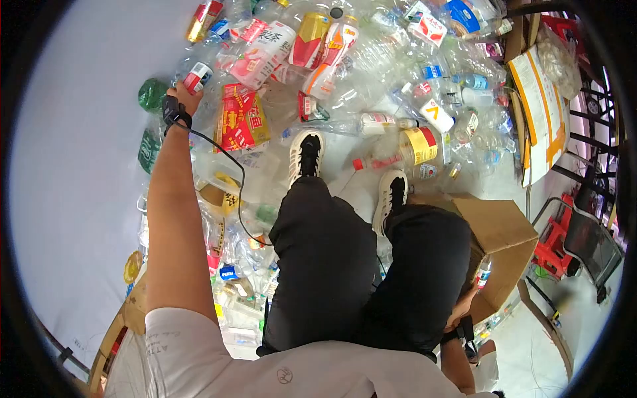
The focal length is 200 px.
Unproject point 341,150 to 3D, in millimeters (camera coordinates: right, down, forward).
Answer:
(60, -128, 626)

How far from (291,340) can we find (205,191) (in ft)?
1.549

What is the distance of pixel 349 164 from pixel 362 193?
11.5cm

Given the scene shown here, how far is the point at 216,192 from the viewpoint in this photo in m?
0.551

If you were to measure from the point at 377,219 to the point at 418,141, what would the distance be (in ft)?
0.983

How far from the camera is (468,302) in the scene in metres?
0.328

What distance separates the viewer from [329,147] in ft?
2.047

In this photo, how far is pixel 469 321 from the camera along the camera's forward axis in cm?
30.9

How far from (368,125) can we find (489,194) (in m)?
0.751

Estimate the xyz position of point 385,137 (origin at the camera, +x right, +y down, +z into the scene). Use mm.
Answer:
(206, -175, 621)

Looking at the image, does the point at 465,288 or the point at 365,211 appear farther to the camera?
the point at 365,211

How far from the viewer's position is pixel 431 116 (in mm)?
502

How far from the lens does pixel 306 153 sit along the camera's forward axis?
54.6 centimetres

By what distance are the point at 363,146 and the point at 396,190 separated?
6.80 inches

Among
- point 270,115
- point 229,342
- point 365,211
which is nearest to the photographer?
point 270,115

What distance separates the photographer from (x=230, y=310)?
833 mm

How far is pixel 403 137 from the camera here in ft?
2.025

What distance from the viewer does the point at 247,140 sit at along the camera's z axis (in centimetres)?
42.8

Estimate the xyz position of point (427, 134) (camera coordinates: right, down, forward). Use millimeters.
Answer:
(321, -176, 545)

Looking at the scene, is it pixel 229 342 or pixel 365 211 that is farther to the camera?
pixel 229 342

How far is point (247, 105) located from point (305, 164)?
22.0cm

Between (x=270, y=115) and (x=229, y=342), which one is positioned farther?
(x=229, y=342)

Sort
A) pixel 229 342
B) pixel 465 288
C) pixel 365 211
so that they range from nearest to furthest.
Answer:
pixel 465 288 < pixel 365 211 < pixel 229 342
